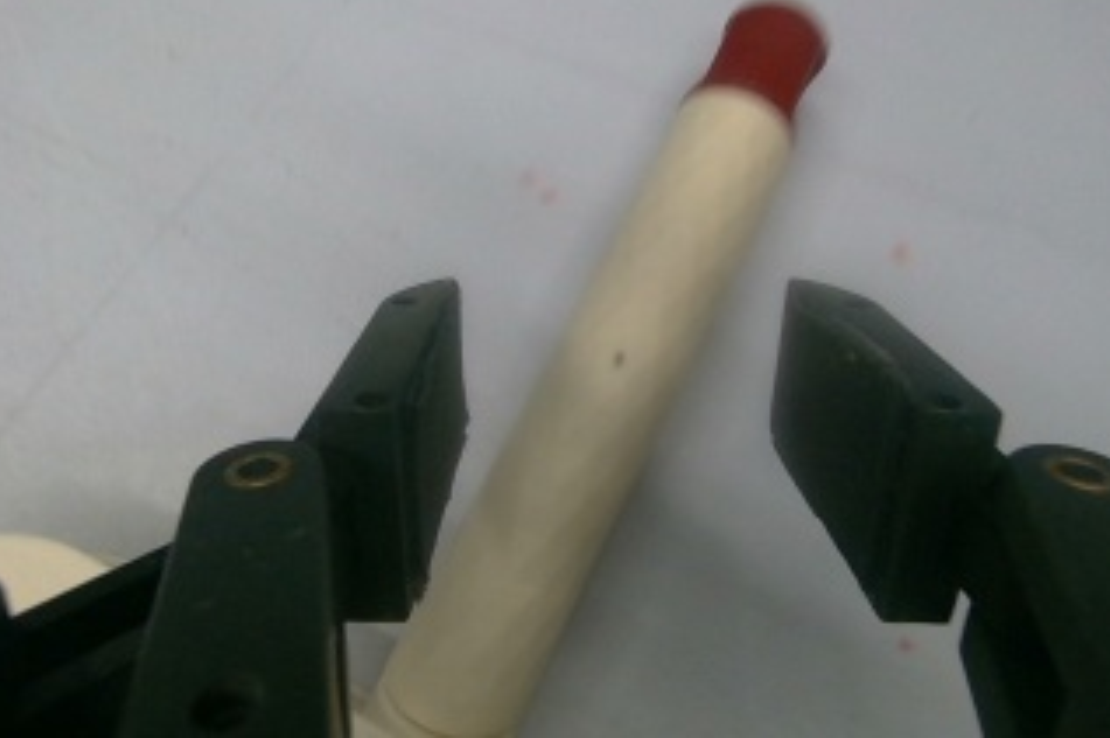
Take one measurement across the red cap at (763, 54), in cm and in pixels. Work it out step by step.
True size ≈ 1.9 cm
Edges: (722, 34), (810, 78)
Size in pixels = √((810 − 722)² + (78 − 34)²) = 98 px
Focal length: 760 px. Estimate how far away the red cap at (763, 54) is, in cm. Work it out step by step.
Depth = focal length × true size ÷ size in pixels = 760 × 1.9 ÷ 98 = 14.7 cm
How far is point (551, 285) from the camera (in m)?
0.15
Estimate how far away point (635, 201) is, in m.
0.14
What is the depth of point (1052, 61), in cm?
17.3
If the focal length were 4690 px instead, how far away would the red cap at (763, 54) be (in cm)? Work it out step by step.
Depth = focal length × true size ÷ size in pixels = 4690 × 1.9 ÷ 98 = 90.9 cm
